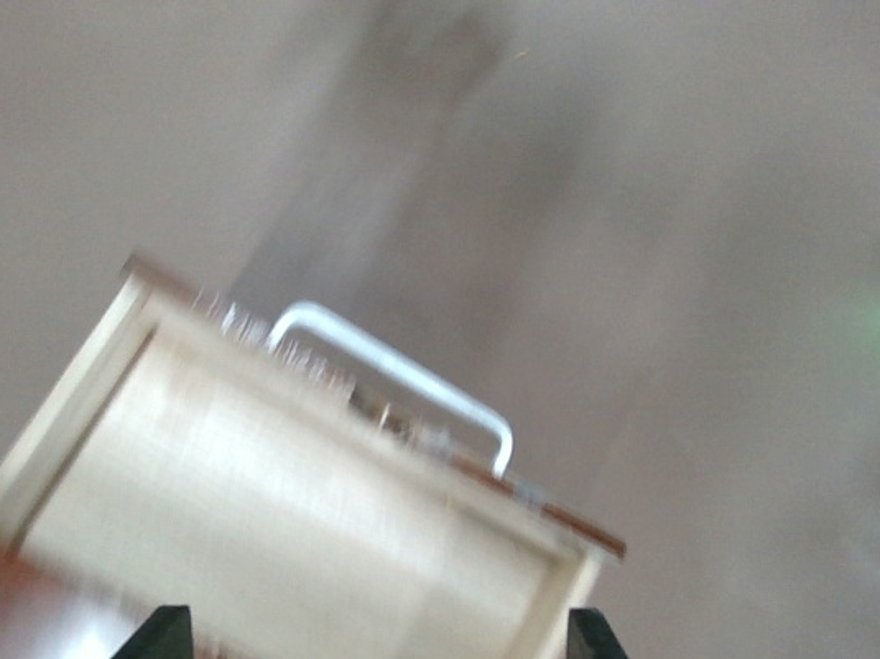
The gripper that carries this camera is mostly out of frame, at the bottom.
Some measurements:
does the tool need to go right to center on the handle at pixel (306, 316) No
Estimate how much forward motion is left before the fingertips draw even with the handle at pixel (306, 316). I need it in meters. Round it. 0.38
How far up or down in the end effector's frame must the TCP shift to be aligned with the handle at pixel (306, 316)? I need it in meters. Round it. 0.10 up
